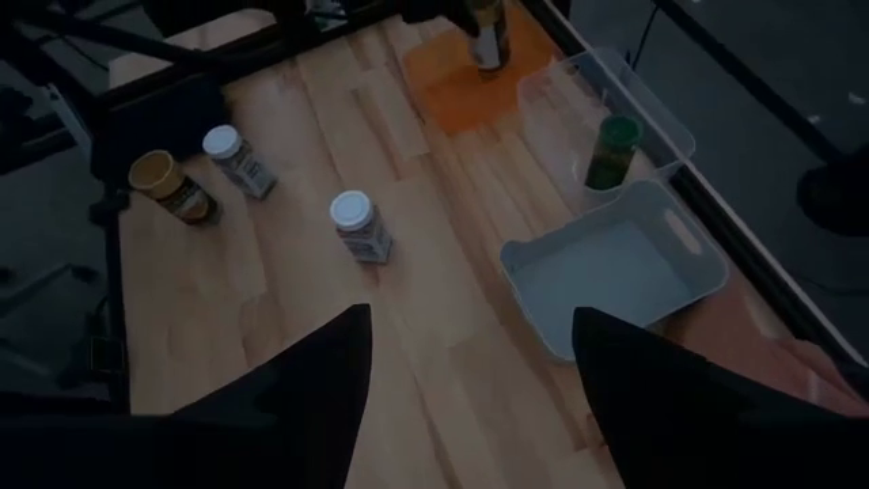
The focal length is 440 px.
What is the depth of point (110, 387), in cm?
52.7
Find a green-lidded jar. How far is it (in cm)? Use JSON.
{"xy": [619, 135], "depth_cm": 47.1}
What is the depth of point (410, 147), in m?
0.644
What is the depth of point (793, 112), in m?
1.512
